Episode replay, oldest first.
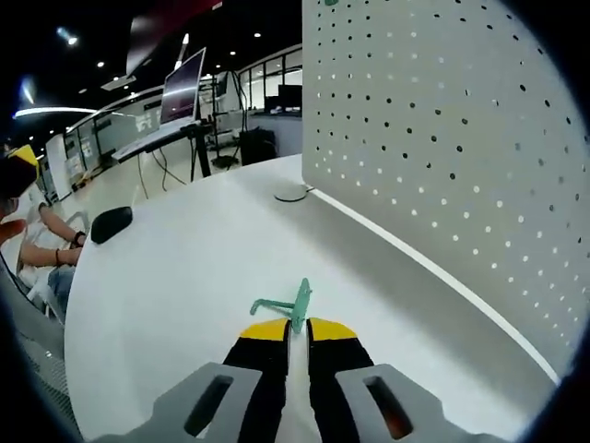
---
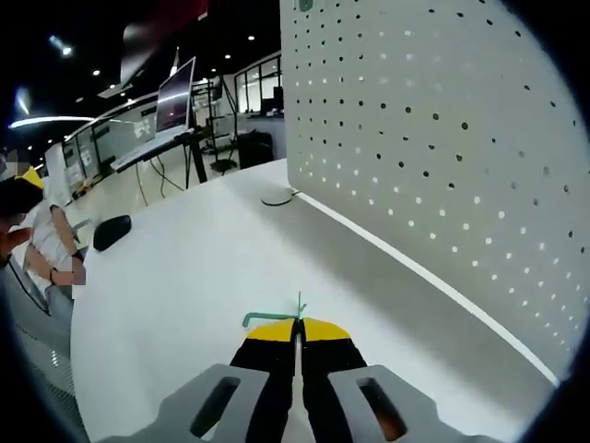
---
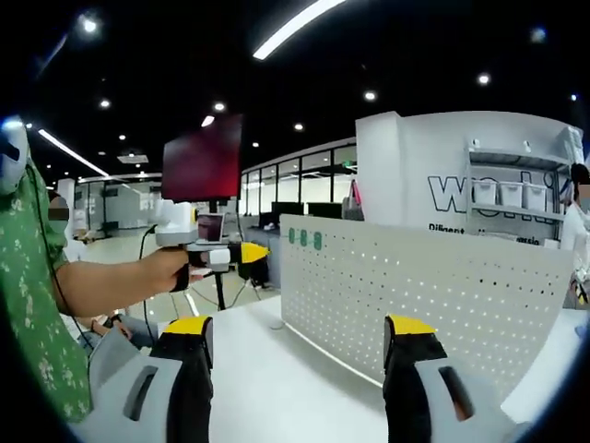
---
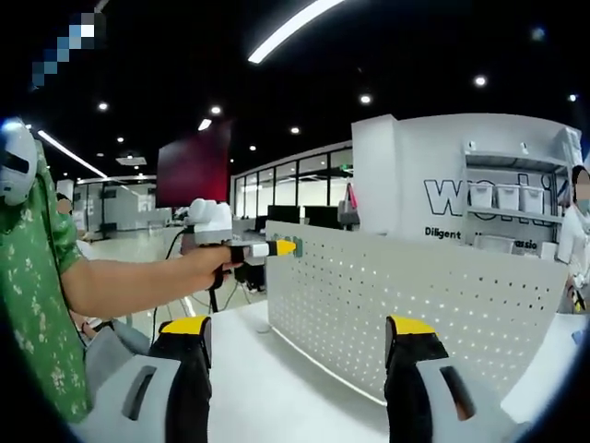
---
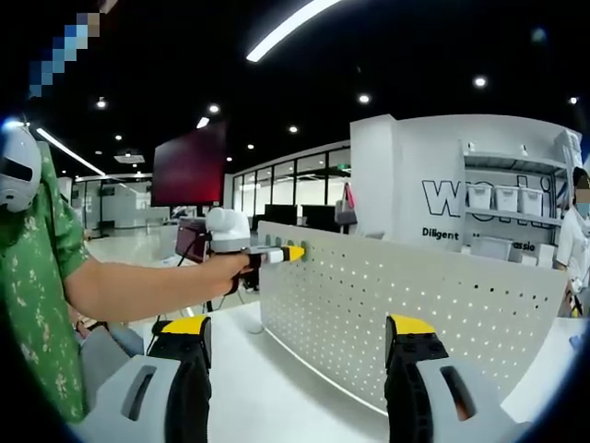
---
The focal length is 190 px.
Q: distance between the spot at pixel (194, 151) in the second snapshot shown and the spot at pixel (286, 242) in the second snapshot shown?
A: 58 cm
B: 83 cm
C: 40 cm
A
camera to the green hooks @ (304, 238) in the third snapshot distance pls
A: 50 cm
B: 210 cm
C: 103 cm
A
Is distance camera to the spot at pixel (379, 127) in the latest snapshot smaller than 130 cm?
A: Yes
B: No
B
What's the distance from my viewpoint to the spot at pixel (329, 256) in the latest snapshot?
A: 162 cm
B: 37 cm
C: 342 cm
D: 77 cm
B
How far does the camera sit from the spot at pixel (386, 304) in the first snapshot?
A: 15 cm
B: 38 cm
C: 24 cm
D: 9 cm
A
